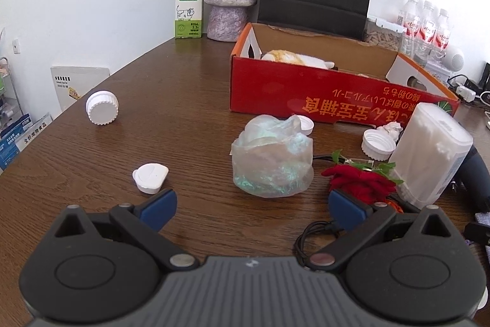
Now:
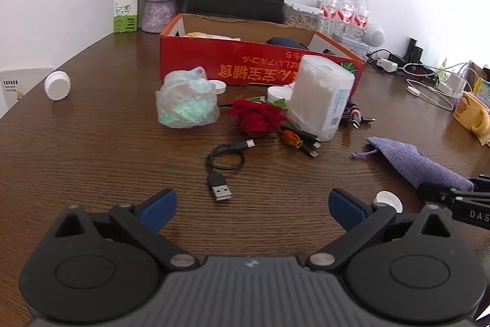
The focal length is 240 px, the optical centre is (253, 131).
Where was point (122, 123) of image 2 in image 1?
[183, 173]
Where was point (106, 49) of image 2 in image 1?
[166, 59]
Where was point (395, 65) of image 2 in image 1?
[474, 94]
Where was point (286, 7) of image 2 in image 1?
[369, 22]
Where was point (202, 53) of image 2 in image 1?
[284, 81]
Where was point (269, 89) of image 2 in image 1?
[365, 134]
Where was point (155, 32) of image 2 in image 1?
[222, 41]
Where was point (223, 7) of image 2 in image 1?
[300, 18]
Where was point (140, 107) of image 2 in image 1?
[207, 148]
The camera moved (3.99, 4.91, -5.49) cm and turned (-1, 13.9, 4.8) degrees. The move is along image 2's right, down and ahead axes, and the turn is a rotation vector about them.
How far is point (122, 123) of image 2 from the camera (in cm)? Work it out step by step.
In image 1: (183, 173)
Lens distortion: too large to triangulate
Depth ≈ 23.7 cm
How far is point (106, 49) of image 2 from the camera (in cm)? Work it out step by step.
In image 1: (166, 59)
Lens distortion: too large to triangulate
Depth ≈ 43.3 cm
